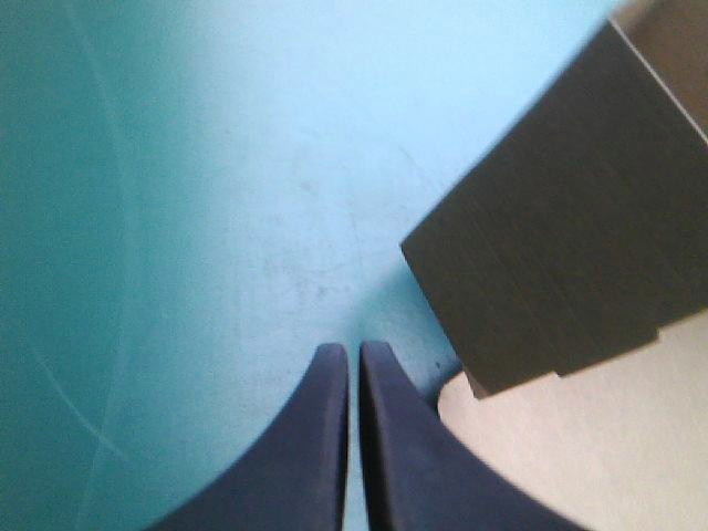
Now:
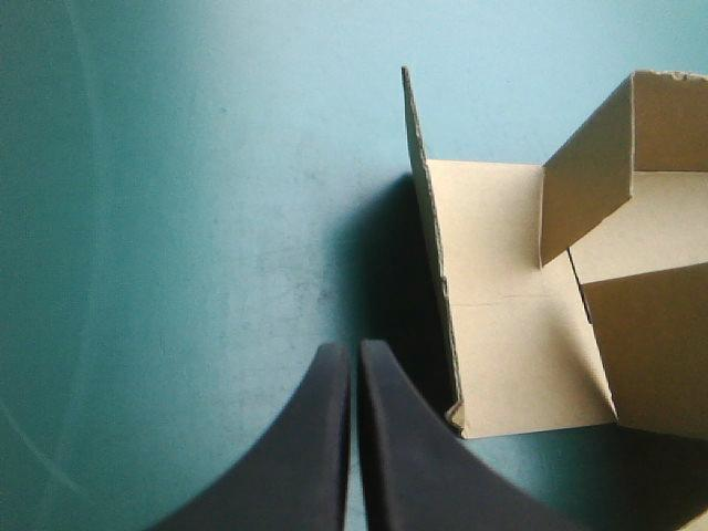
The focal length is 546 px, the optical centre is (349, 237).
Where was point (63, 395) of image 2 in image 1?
[105, 380]
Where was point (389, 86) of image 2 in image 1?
[375, 103]
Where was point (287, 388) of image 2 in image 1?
[291, 370]
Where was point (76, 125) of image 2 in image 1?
[102, 149]
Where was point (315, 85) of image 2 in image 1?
[309, 104]
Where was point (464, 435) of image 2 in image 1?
[443, 406]
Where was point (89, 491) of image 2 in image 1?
[130, 458]
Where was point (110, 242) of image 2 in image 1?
[136, 250]
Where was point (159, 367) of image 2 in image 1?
[183, 355]
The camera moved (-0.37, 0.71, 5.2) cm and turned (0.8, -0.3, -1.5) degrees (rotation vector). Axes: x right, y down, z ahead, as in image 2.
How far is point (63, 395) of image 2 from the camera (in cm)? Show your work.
Same point in image 1: (105, 380)
Lens distortion: small
Without the rotation = (105, 380) rotated by (-0.8, 0.3, 1.5) degrees = (104, 381)
Disparity in x = 104 - 63 = 41 px
Pixels from centre = 104 - 349 = -245 px
Depth = (focal length · move right - pixels from centre · move ahead) / disparity = (546 · (-0.37) - (-245) · 5.2) / 41 = (-202.02 - (-1274)) / 41 = 1071.98 / 41 = 26.1 cm
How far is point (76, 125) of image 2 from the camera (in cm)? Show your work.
Same point in image 1: (102, 149)
Lens distortion: small
Without the rotation = (102, 149) rotated by (-0.8, 0.3, 1.5) degrees = (108, 151)
Disparity in x = 108 - 76 = 32 px
Pixels from centre = 108 - 349 = -241 px
Depth = (focal length · move right - pixels from centre · move ahead) / disparity = (546 · (-0.37) - (-241) · 5.2) / 32 = (-202.02 - (-1253.2)) / 32 = 1051.18 / 32 = 32.8 cm
